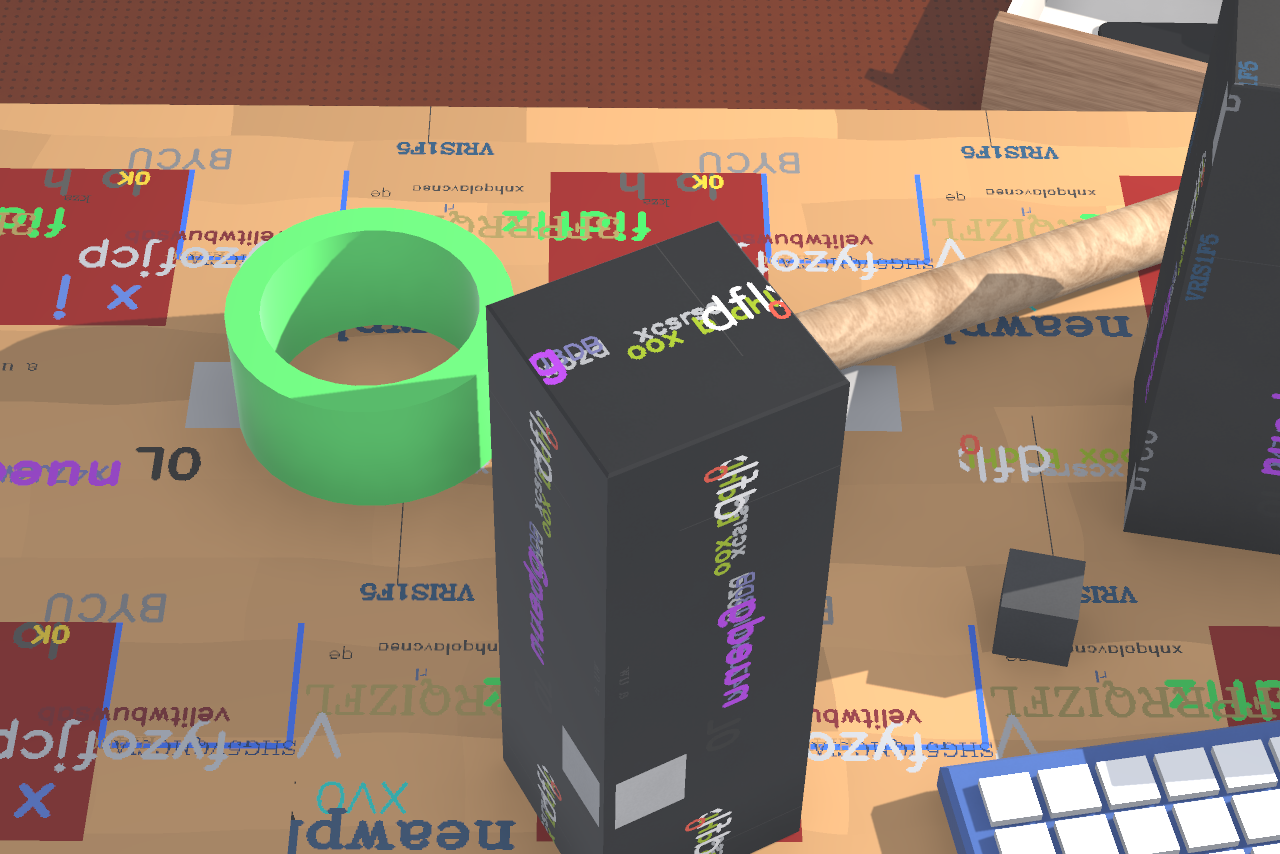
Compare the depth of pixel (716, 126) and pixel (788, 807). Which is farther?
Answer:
pixel (716, 126)
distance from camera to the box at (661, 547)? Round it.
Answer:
about 66 centimeters
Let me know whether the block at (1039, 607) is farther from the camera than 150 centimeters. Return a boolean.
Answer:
false
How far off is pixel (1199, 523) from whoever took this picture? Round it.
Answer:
about 88 centimeters
